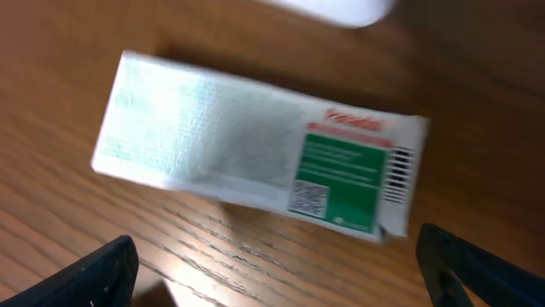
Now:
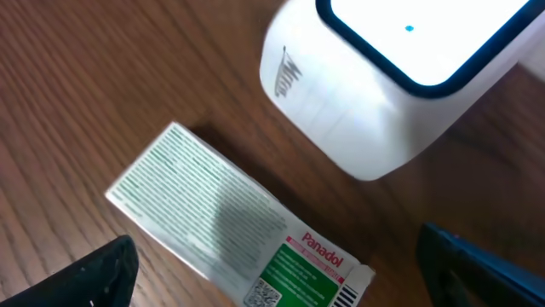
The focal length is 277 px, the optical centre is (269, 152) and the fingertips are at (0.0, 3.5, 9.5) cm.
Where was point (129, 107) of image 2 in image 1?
[79, 74]
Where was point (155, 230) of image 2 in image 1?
[163, 178]
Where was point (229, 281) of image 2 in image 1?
[265, 197]
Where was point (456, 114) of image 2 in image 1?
out of view
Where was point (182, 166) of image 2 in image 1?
[158, 98]
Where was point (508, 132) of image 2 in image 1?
out of view
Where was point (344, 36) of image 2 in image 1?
out of view
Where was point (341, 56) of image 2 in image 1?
out of view
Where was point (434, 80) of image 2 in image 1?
out of view
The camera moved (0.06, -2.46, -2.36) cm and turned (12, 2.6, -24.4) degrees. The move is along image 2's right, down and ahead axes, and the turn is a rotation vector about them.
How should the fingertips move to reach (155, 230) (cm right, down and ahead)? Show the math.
In image 1: (163, 178)
Lens distortion: small
Corrected for the turn = (163, 178) rotated by (-12, -2.6, 24.4) degrees = (132, 186)
Parallax in y = 186 - 230 = -44 px
Pixels from centre = 186 - 152 = 34 px
Depth = (focal length * move down - pixels from centre * move ahead) / parallax = (277 * (-2.46) - 34 * (-2.36)) / (-44) = (-681.42 - (-80.24)) / (-44) = -601.18 / (-44) = 13.7 cm
Right of the camera = (x - centre x) * depth / focal length = (155 - 269) * 13.7 / 277 = -5.6 cm
Down from the camera = (y - centre y) * depth / focal length = (230 - 152) * 13.7 / 277 = 3.9 cm
From the fingertips = (right, down, depth) - fingertips = (-5.6, 3.9, 13.7) - (0.0, 3.5, 9.5) = (-5.6, 0.4, 4.2) cm
Between the fingers? no
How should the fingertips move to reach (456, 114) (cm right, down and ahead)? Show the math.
In image 1: out of view, so can't triangulate
Estimated depth ~ 10.3 cm
Right of the camera = (x - centre x) * depth / focal length = (456 - 269) * 10.3 / 277 = 7.0 cm
Down from the camera = (y - centre y) * depth / focal length = (114 - 152) * 10.3 / 277 = -1.4 cm
From the fingertips = (right, down, depth) - fingertips = (7.0, -1.4, 10.3) - (0.0, 3.5, 9.5) = (7.0, -4.9, 0.8) cm
Between the fingers? no
